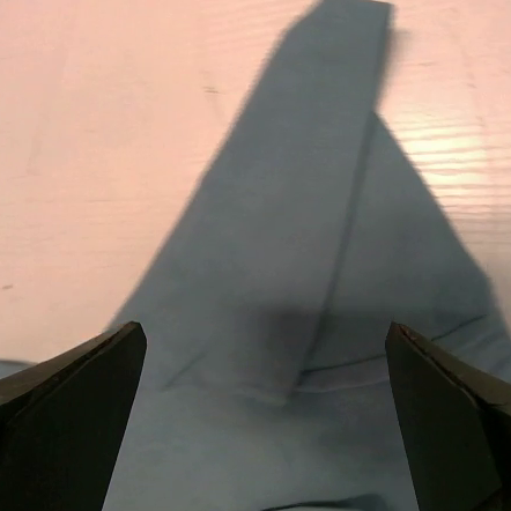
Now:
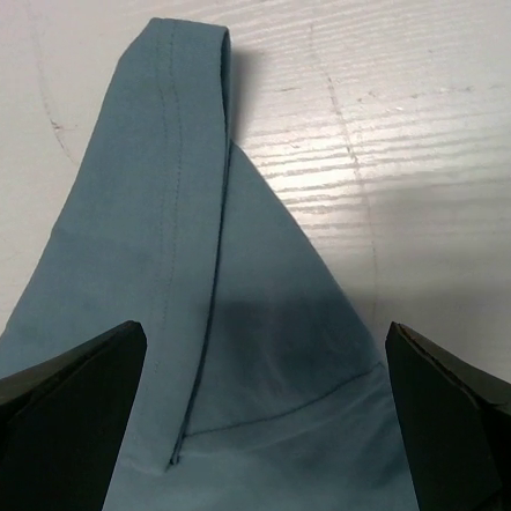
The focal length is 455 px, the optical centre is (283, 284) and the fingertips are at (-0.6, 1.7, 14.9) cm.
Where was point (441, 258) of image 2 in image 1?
out of view
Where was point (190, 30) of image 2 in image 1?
[357, 5]
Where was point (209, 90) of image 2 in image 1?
[364, 61]
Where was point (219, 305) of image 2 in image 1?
[348, 251]
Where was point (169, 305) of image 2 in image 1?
[302, 250]
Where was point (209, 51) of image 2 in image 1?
[372, 25]
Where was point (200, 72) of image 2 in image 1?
[359, 44]
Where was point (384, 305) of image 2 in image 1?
[502, 257]
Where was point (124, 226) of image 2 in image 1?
[267, 178]
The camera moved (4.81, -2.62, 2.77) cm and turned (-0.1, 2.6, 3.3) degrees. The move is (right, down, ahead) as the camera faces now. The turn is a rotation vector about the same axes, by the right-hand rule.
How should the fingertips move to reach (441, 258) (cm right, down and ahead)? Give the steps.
Match in image 1: out of view, so can't triangulate
Estimated depth: about 17.2 cm
Right of the camera = (x - centre x) * depth / focal length = (441 - 283) * 17.2 / 455 = 6.0 cm
Down from the camera = (y - centre y) * depth / focal length = (258 - 284) * 17.2 / 455 = -1.0 cm
Offset = (right, down, depth) - fingertips = (6.0, -1.0, 17.2) - (-0.6, 1.7, 14.9) = (6.6, -2.7, 2.3) cm
Between the fingers? no
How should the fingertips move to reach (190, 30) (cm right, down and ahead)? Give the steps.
Match in image 1: (357, 5)
Lens distortion: small
Without the rotation = (357, 5) rotated by (0.1, -2.6, -3.3) degrees = (320, 2)
Shift in x = 320 - 190 = 130 px
Pixels from centre = 320 - 283 = 37 px
Depth = (focal length * move right - pixels from centre * move ahead) / shift = (455 * 4.81 - 37 * 2.77) / 130 = (2188.55 - 102.49) / 130 = 2086.06 / 130 = 16.0 cm
Right of the camera: about -3.4 cm
Down from the camera: about -9.0 cm
Offset = (right, down, depth) - fingertips = (-3.4, -9.0, 16.0) - (-0.6, 1.7, 14.9) = (-2.8, -10.7, 1.1) cm
Between the fingers? no
